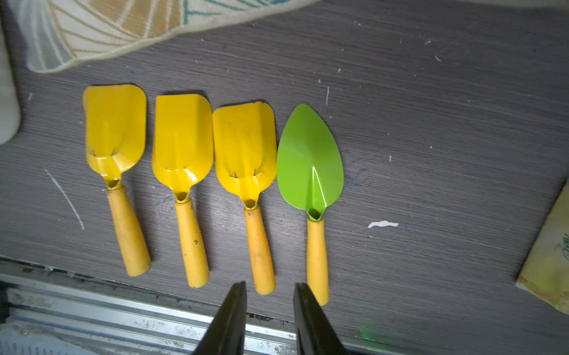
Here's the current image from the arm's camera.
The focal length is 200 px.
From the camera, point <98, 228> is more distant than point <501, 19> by 0.066 metres.
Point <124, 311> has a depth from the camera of 0.273 metres.
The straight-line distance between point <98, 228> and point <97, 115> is 0.134 metres.
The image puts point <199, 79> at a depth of 0.209 metres.
